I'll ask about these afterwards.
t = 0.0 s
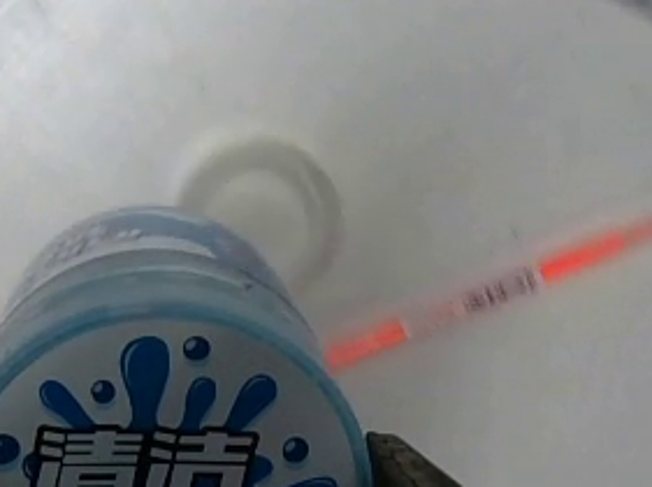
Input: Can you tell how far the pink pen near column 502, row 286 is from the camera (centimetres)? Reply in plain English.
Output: In camera coordinates, the pink pen near column 502, row 286 has a depth of 31.9 cm.
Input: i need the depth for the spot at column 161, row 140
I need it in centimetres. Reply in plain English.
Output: Relative to the camera, the spot at column 161, row 140 sits at a depth of 29.1 cm.
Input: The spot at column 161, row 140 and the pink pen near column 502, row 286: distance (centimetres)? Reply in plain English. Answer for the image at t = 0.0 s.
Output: The distance from the spot at column 161, row 140 to the pink pen near column 502, row 286 is 12.4 cm.
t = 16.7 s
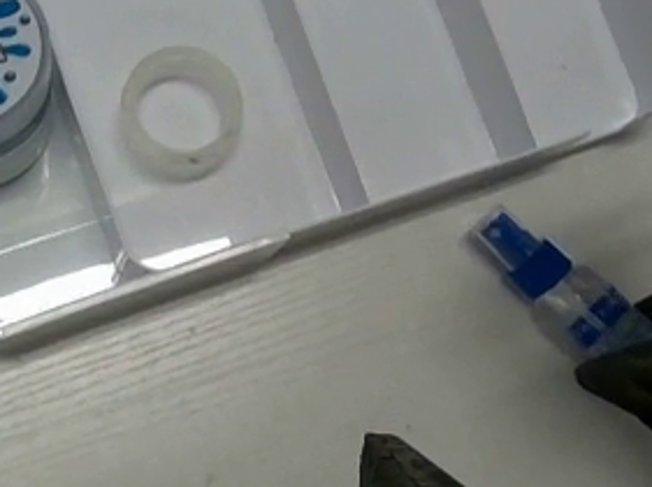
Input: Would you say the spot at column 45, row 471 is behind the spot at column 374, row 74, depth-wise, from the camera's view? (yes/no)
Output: No.
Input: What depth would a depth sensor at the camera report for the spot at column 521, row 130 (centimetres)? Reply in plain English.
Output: As far as I can tell, the spot at column 521, row 130 is 42.0 cm from the camera.
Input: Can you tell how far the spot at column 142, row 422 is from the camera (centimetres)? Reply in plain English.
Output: From the lens, the spot at column 142, row 422 is about 36.6 cm away.
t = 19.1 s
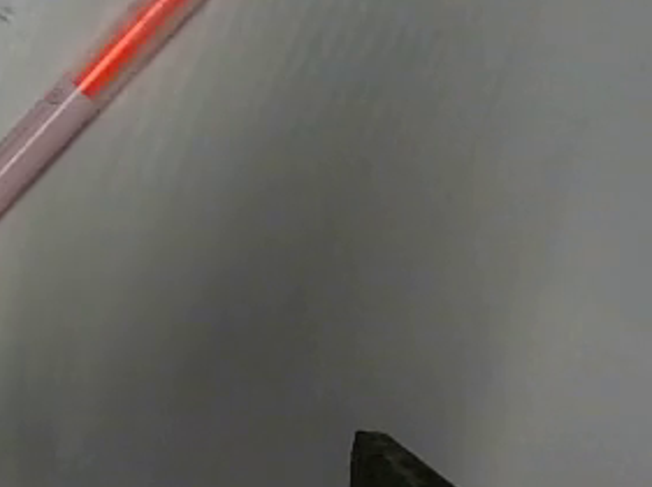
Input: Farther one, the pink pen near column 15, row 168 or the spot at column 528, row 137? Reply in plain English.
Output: Out of the pink pen near column 15, row 168 and the spot at column 528, row 137, the one further from the camera is the spot at column 528, row 137.
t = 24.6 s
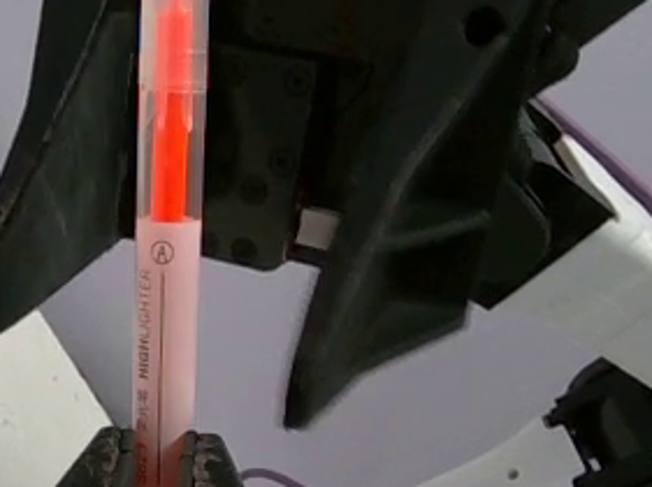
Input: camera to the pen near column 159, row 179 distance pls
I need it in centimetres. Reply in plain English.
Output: The depth at the pen near column 159, row 179 is 13.6 cm.
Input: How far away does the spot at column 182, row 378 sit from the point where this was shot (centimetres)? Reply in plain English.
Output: The range from the camera to the spot at column 182, row 378 is 13.8 cm.
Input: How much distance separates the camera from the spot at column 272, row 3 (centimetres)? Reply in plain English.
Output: The z-distance from the camera to the spot at column 272, row 3 is 19.9 cm.
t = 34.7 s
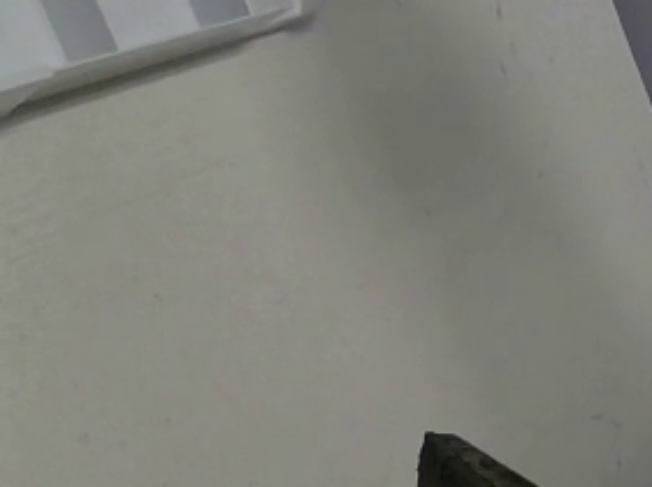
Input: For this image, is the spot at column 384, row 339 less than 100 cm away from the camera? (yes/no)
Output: Yes.
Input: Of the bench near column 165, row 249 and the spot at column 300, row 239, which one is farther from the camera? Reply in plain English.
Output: Comparing the spot at column 300, row 239 with the bench near column 165, row 249, the object at greater depth is the spot at column 300, row 239.
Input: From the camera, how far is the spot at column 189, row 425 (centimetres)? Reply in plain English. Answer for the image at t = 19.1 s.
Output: Relative to the camera, the spot at column 189, row 425 sits at a depth of 21.3 cm.
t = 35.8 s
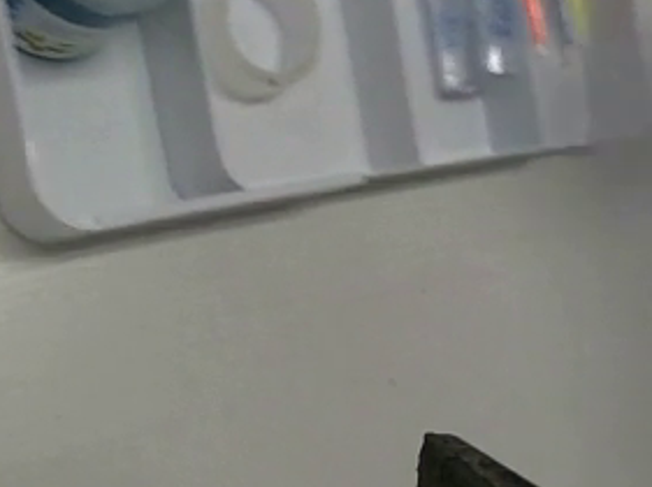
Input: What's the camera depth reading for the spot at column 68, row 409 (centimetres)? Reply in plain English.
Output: The spot at column 68, row 409 lies at roughly 32.4 cm from the camera.
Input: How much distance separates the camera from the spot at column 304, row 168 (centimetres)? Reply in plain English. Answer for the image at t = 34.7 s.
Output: The spot at column 304, row 168 is at a depth of 46.4 cm.
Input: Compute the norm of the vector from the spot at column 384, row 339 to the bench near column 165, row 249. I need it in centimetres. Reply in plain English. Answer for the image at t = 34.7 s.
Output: The vector from the spot at column 384, row 339 to the bench near column 165, row 249 has a length of 14.0 cm.
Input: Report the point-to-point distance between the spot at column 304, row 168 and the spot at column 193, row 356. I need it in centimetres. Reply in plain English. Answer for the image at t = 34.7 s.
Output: In the real scene, the spot at column 304, row 168 and the spot at column 193, row 356 are separated by 12.4 cm, point to point.
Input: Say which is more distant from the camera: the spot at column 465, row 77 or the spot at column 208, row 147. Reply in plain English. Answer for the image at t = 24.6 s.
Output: As for the spot at column 465, row 77 and the spot at column 208, row 147, the farther away is the spot at column 208, row 147.
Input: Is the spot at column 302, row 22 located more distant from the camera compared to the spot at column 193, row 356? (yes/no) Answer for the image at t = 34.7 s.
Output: Yes.
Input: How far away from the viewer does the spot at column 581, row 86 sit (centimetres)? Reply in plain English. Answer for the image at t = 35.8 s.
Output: Relative to the camera, the spot at column 581, row 86 sits at a depth of 51.8 cm.
